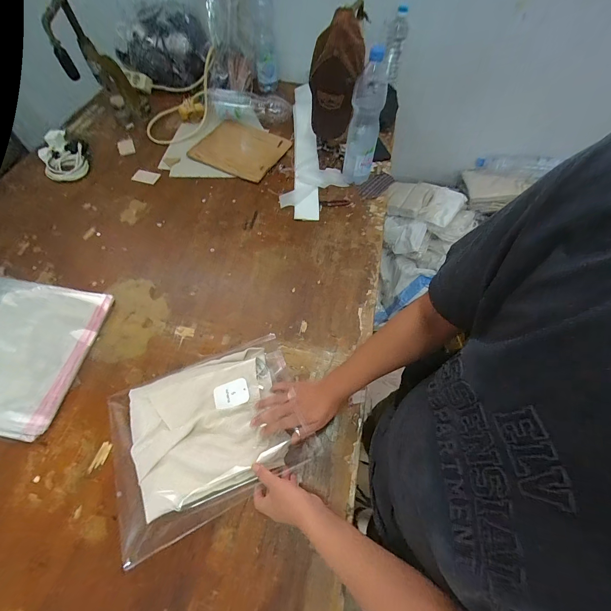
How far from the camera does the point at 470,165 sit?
1.594m

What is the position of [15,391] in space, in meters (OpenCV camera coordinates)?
(-0.582, 0.172, 0.582)

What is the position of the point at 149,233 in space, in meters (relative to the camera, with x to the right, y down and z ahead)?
(-0.436, -0.201, 0.811)

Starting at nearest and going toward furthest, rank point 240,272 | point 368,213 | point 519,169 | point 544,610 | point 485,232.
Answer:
point 544,610 < point 485,232 < point 240,272 < point 368,213 < point 519,169

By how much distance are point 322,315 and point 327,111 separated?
618mm

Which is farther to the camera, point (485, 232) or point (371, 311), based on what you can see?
point (371, 311)

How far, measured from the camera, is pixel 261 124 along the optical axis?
1.062 metres

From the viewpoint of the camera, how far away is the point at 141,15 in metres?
1.005

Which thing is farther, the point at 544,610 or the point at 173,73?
the point at 173,73

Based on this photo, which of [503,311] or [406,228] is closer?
[503,311]

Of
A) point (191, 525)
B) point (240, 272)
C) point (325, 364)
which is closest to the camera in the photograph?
point (191, 525)

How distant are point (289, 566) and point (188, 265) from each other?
670 mm

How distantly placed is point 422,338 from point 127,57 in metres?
1.417

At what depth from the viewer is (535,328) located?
0.695 ft

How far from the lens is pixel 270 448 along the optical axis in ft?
1.761

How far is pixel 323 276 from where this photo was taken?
76.0cm

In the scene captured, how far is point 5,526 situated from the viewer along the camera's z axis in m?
0.504

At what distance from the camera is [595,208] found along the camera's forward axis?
0.619 feet

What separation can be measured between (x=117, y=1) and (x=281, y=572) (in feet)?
5.425

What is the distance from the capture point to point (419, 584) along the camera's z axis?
324mm

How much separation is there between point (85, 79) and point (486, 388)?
4.278 ft

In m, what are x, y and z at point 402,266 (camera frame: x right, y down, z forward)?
(0.432, -0.174, 1.285)

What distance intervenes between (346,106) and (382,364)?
711 millimetres
